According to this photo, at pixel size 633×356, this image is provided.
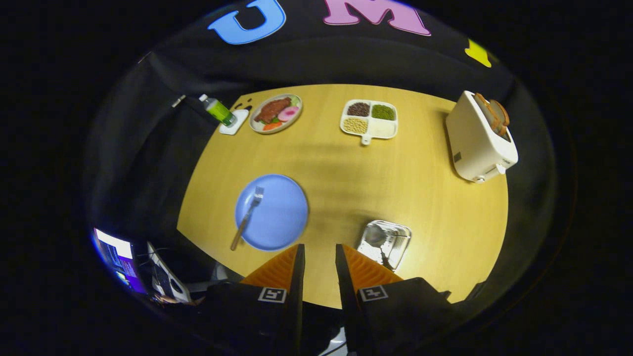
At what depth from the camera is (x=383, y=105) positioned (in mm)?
421

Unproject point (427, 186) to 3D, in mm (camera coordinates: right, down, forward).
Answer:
(249, 6, 320)

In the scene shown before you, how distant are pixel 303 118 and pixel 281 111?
3.82 inches

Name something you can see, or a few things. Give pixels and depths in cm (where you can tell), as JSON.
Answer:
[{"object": "blue plate", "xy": [277, 217], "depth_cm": 38.9}, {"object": "wire cutlery holder", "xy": [384, 243]}, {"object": "fork", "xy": [247, 217], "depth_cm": 39.7}]

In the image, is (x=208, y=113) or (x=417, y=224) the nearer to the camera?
(x=417, y=224)

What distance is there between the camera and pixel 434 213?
296 mm

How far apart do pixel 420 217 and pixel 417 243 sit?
6.5 cm

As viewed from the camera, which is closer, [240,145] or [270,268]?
[270,268]

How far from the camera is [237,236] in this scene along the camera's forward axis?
0.356 m

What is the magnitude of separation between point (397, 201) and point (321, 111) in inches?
15.47

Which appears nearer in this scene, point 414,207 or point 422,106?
point 414,207

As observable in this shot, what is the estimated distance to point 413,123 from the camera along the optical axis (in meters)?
0.385

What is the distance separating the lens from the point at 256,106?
1.972 ft

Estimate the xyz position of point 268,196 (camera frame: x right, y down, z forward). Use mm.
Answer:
(-137, 35, 412)

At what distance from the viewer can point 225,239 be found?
412mm

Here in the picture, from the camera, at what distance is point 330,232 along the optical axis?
35.6cm

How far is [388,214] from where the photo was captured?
1.086 ft

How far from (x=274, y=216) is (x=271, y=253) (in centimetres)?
11.6
